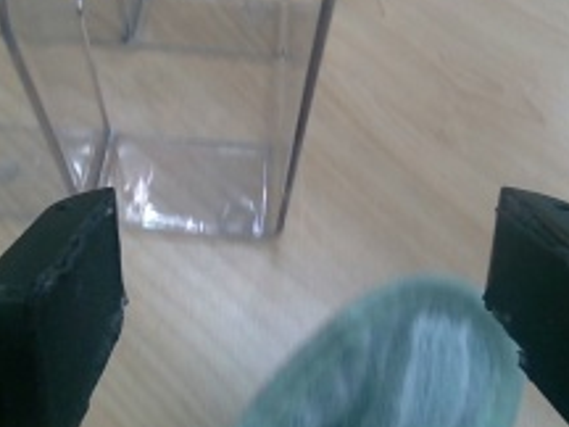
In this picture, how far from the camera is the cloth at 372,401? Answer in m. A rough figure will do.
Around 0.14 metres.
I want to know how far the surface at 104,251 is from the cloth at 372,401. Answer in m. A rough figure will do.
Approximately 0.08 metres.
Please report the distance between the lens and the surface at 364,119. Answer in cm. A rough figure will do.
About 28 centimetres from the camera.
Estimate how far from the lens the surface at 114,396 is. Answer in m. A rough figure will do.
About 0.20 metres.
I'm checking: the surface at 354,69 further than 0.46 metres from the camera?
no
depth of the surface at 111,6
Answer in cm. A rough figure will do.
Estimated at 29 centimetres.
